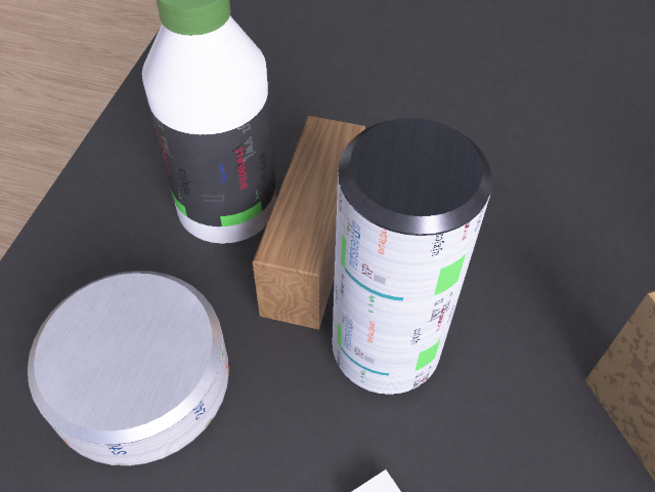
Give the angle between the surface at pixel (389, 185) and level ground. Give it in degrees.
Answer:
0
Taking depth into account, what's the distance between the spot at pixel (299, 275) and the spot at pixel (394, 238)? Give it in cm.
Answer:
9.4
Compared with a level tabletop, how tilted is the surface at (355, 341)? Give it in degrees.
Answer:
90
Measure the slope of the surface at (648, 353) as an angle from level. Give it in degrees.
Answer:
90
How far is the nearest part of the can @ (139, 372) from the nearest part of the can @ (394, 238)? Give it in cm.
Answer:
5.1
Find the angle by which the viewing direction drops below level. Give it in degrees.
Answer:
54
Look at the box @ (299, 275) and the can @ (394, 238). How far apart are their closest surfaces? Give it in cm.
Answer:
0.8
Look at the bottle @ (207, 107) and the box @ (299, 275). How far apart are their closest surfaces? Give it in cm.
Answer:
1.2
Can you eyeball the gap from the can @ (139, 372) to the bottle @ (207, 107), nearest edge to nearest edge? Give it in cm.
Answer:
4.3
